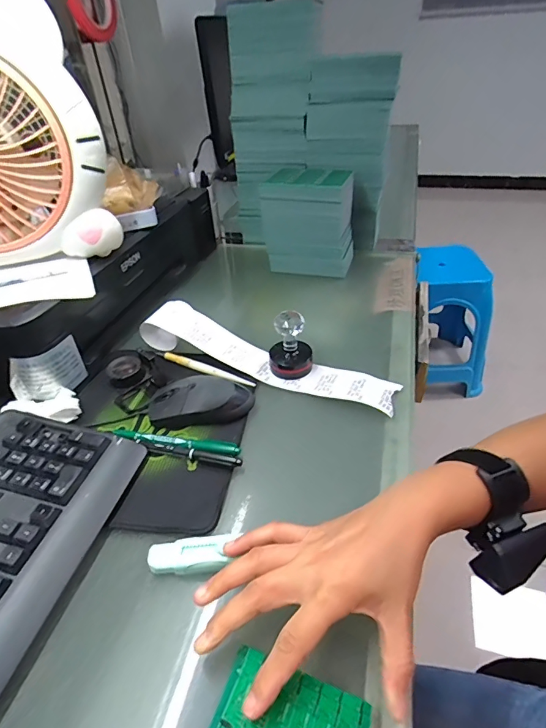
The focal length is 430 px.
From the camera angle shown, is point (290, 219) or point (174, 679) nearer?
point (174, 679)

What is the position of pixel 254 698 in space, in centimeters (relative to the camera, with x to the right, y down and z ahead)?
(-1.1, 19.5, 24.7)

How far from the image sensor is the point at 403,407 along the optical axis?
47.9 centimetres

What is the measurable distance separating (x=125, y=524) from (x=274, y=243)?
0.504 meters

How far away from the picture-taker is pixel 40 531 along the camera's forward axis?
13.60 inches

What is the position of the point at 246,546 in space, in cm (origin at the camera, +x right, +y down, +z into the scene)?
(-2.0, 13.8, 32.2)

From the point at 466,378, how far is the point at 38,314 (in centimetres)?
131.2

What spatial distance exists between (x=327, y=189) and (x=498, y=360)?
116.4 centimetres

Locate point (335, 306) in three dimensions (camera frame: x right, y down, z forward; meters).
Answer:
(0.103, -0.094, 0.696)

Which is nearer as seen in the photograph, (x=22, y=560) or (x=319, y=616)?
(x=319, y=616)

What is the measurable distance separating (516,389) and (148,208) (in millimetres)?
1422

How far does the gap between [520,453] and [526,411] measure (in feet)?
4.452

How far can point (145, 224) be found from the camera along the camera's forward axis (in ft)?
1.961

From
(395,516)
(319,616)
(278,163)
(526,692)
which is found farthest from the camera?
(278,163)

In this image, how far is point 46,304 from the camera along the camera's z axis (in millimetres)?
460

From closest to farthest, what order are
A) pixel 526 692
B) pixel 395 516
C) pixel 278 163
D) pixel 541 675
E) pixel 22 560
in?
pixel 395 516
pixel 22 560
pixel 526 692
pixel 541 675
pixel 278 163

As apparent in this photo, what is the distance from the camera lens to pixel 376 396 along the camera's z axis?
47.8cm

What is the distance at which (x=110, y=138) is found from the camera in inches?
31.74

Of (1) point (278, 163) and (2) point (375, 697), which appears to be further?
(1) point (278, 163)

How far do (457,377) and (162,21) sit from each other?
161.0cm

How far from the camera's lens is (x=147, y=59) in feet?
5.204

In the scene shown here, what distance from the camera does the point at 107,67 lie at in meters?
1.596

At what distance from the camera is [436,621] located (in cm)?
99.0
